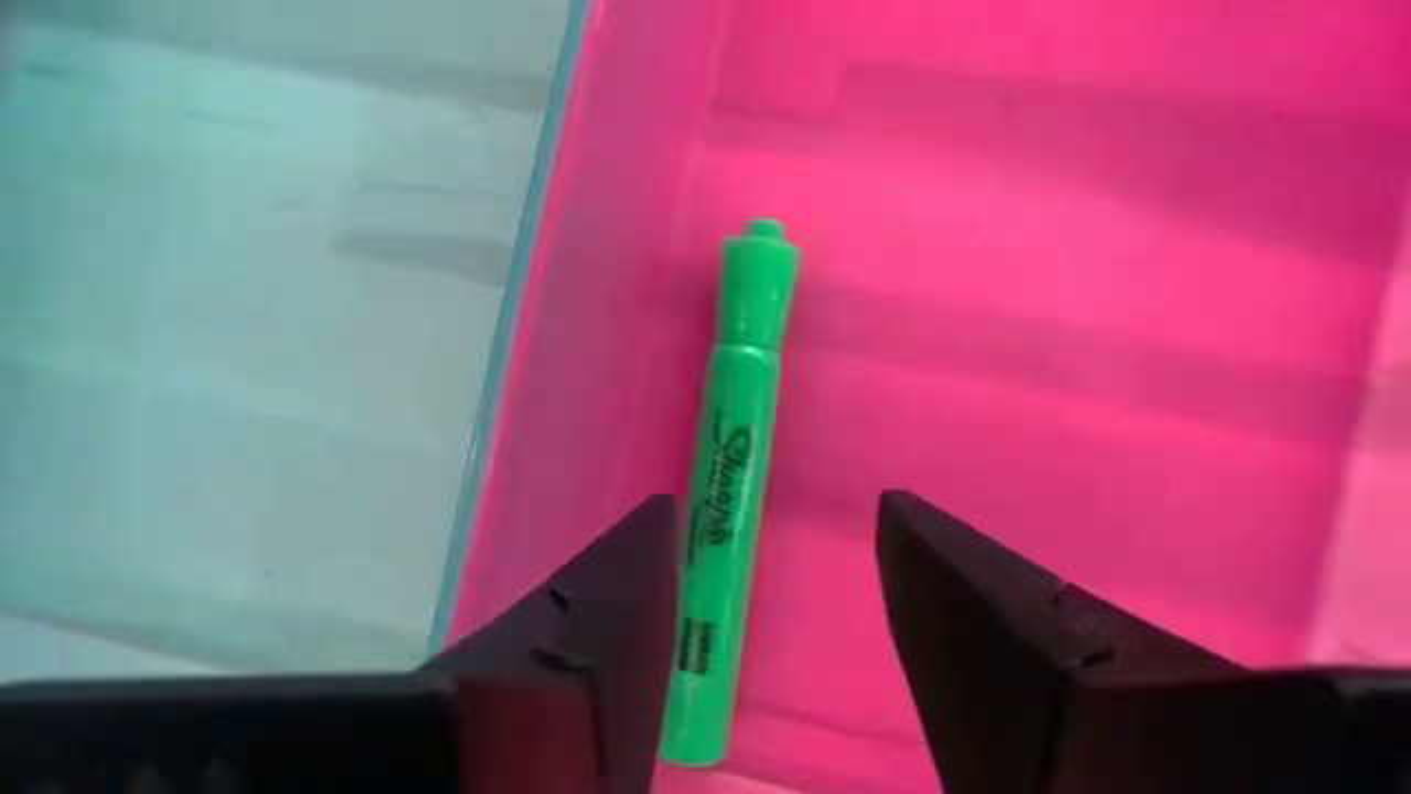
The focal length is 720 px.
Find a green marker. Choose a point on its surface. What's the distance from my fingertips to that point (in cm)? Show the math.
Where the fingertips would meet: pixel (785, 522), depth ≈ 10.9 cm
Green marker: pixel (724, 490), depth ≈ 15.4 cm
Ahead = object depth − fingertip depth = 15.4 − 10.9 = 4.5 cm
Right of the fingertips ≈ -0.9 cm
Down from the fingertips ≈ 0.1 cm
Straight-line distance = √(ahead² + right² + down²) = √(4.5² + (-0.9)² + 0.1²) = 4.6 cm
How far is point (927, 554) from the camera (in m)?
0.084
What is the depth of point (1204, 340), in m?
0.166
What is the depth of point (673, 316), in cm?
17.3
